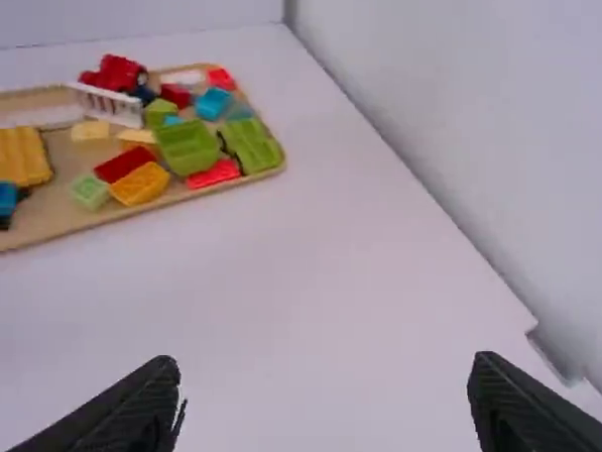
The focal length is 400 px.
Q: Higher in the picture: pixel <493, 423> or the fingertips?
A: The fingertips.
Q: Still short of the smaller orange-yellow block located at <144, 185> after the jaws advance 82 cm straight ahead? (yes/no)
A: No.
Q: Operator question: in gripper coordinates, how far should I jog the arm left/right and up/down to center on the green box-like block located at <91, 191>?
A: Left by 26.3 cm; down by 7.9 cm.
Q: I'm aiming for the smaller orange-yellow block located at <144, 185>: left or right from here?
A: Left.
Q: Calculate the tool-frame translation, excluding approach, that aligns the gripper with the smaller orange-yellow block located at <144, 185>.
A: Left by 21.0 cm; down by 7.9 cm.
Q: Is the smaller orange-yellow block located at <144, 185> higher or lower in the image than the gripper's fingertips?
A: Higher.
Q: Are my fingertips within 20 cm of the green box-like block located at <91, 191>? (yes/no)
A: No.
